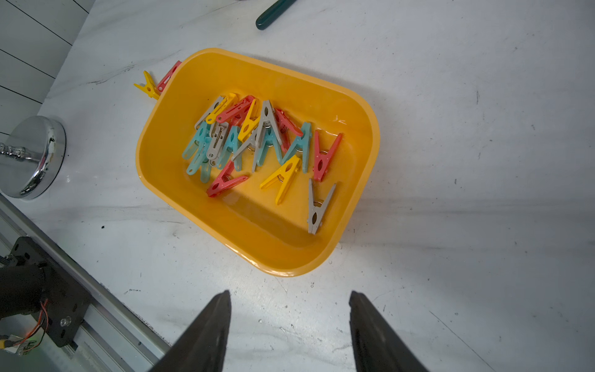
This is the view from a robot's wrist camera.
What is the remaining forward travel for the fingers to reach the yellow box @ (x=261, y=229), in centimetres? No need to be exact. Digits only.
14

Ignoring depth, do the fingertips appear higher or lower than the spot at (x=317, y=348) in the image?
higher

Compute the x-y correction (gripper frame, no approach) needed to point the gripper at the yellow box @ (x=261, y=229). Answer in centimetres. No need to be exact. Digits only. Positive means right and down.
(-4, 6)

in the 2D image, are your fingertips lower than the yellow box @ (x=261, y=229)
yes

